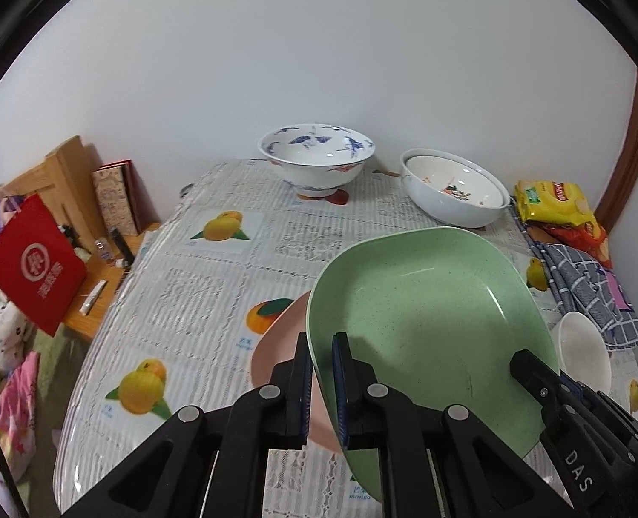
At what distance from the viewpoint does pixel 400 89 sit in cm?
38.0

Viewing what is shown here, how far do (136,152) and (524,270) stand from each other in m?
0.854

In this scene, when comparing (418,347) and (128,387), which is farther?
(128,387)

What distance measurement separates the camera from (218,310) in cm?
25.8

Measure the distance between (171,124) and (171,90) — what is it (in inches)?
3.33

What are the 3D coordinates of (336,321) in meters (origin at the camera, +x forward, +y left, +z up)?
(0.135, -0.009, -0.033)

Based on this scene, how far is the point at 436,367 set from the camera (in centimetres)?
12.9

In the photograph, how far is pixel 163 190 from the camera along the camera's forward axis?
0.582m

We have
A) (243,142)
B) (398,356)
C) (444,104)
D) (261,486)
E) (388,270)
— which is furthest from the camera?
(243,142)

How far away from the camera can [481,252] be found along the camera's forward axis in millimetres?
153

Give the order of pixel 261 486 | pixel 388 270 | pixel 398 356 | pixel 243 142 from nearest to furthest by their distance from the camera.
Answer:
pixel 261 486
pixel 398 356
pixel 388 270
pixel 243 142

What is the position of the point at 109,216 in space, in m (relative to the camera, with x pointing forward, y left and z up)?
(0.574, 0.608, 0.136)

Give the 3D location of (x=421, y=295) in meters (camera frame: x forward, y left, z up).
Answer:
(0.152, -0.063, -0.022)

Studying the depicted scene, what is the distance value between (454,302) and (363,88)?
0.412 m

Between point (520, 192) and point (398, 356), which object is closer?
point (398, 356)

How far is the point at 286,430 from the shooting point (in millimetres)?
63

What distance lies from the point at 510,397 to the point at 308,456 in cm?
15.5

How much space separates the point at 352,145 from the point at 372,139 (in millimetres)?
60

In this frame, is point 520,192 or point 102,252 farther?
point 102,252

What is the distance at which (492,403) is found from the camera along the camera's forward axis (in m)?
0.112

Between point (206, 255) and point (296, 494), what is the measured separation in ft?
0.930

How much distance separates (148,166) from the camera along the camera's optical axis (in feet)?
1.760

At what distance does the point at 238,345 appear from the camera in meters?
0.233
